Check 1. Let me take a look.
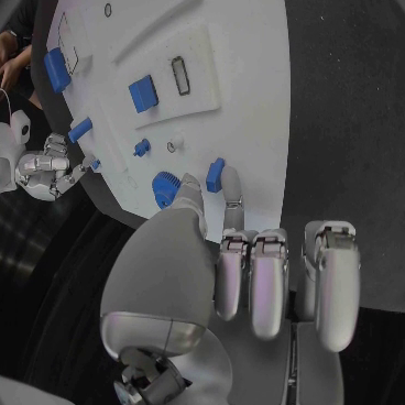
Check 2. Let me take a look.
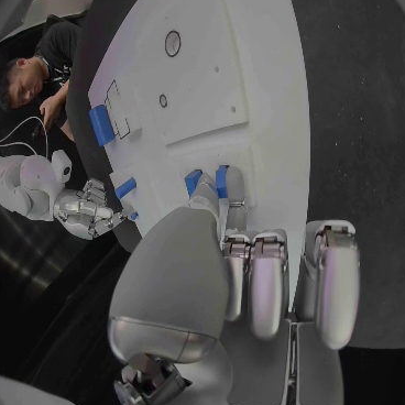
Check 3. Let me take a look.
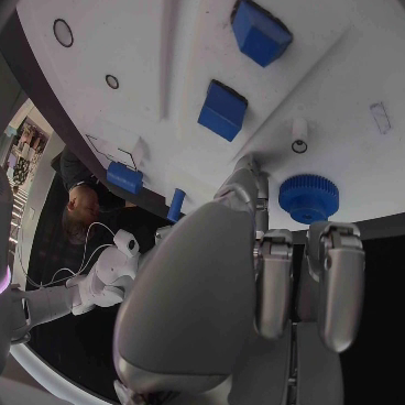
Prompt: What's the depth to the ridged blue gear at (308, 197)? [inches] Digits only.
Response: 4.3

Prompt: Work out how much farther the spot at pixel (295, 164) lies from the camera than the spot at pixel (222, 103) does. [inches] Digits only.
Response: 1.5

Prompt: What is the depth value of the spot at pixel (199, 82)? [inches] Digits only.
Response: 2.8

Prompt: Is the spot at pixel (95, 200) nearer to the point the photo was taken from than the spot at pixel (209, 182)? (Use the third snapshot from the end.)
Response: No.

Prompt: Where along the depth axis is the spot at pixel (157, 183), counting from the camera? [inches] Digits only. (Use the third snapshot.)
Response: 10.2

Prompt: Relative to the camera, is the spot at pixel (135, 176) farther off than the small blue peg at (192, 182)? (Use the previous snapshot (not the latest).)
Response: Yes.

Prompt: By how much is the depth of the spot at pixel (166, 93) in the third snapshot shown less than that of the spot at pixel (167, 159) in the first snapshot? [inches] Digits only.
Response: 3.2

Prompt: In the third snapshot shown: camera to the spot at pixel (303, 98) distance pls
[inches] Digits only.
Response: 2.5

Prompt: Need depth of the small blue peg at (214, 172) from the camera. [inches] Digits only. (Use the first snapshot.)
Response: 5.1

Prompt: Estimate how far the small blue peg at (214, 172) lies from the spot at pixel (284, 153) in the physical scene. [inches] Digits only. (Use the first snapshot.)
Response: 2.4

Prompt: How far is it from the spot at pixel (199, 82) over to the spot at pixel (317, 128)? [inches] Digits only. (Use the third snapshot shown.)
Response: 2.9

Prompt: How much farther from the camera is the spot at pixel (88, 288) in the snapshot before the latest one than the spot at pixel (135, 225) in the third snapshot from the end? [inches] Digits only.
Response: 18.1

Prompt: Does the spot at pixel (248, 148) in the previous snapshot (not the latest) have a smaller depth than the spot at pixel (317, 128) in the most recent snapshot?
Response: No.

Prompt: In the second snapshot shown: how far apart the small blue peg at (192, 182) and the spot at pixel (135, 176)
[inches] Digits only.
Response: 5.4

